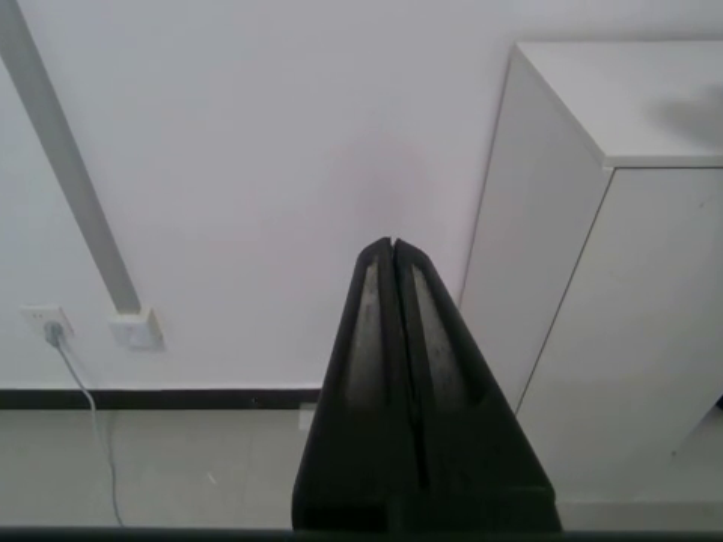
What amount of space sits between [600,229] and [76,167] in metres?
0.60

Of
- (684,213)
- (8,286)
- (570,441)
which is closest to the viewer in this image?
(684,213)

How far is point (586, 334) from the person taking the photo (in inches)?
17.92

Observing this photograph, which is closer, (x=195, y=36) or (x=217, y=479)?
(x=195, y=36)

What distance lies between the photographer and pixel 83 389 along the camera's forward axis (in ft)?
3.06

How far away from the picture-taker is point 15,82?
1.749ft

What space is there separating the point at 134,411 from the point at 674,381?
0.93 m

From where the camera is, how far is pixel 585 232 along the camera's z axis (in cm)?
37.7

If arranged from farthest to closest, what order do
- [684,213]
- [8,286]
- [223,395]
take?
[223,395]
[8,286]
[684,213]

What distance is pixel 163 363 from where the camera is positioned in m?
0.90

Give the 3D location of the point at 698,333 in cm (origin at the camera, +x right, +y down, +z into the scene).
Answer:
(31.8, 5.9, 46.9)

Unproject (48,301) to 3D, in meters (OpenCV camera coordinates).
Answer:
(-0.509, 0.050, 0.789)

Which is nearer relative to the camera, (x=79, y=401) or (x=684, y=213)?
(x=684, y=213)

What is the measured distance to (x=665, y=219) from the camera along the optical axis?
36.9cm

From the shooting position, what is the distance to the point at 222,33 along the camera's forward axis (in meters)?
0.53

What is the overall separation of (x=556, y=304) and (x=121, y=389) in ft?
2.78

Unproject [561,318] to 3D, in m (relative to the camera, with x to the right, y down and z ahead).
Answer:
(0.174, 0.042, 0.435)

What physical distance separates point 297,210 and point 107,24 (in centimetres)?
30.1

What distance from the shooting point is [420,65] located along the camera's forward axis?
55.7 centimetres

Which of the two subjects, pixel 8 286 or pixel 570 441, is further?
pixel 8 286

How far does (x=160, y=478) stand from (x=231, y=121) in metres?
0.68

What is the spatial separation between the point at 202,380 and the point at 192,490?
0.20m

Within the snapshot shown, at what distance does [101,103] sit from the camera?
0.57m
